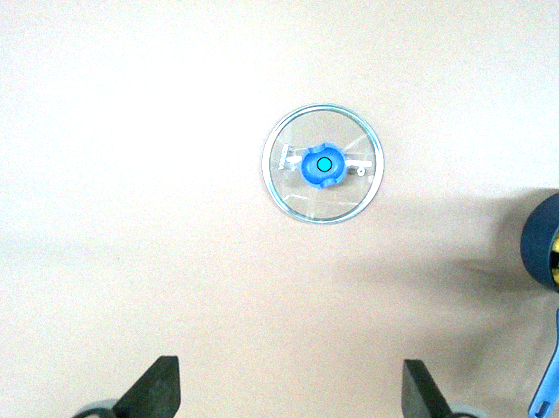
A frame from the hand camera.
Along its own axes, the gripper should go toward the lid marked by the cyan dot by 22mm to the right and 131mm up.
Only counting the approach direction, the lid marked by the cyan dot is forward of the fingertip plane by 356mm.
